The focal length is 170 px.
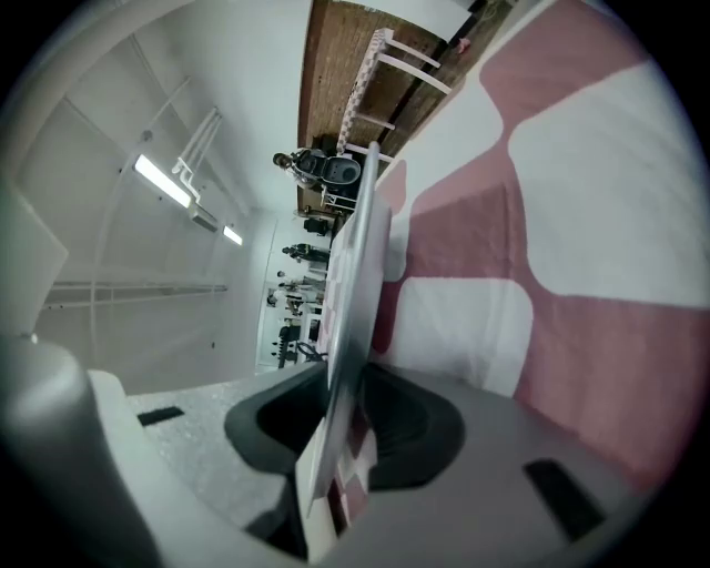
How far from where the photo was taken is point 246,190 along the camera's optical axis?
3834 mm

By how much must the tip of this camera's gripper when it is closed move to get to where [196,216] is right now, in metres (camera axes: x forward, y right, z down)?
(2.026, -2.502, -1.189)

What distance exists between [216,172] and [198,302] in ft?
10.351

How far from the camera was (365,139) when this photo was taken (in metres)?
2.272

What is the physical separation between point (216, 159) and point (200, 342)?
4.568 metres

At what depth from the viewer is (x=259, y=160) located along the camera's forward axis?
9.157 ft

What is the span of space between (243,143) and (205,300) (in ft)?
13.089

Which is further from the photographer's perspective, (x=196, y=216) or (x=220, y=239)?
(x=220, y=239)

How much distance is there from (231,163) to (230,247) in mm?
2861

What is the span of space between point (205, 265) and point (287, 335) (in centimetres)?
298.3

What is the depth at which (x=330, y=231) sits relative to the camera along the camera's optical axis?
547.1 centimetres

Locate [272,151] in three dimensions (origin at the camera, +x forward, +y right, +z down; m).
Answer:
(2.583, -1.440, -2.583)

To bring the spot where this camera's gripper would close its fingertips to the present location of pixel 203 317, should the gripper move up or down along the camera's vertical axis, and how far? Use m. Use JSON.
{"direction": "down", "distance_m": 0.878}

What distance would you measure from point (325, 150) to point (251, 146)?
1523 millimetres

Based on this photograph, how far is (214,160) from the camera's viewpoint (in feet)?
7.782

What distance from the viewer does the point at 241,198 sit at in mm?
4099

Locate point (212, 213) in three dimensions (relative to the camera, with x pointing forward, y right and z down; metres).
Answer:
(2.642, -2.653, -1.406)

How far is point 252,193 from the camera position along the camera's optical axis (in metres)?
4.002

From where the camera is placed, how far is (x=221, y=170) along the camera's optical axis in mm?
2740

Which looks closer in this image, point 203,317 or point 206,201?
point 206,201

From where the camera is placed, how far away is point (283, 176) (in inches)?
132.99

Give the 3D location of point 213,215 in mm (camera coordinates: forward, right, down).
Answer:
(2676, -2647, -1370)

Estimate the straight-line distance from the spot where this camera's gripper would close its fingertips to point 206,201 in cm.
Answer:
370.7
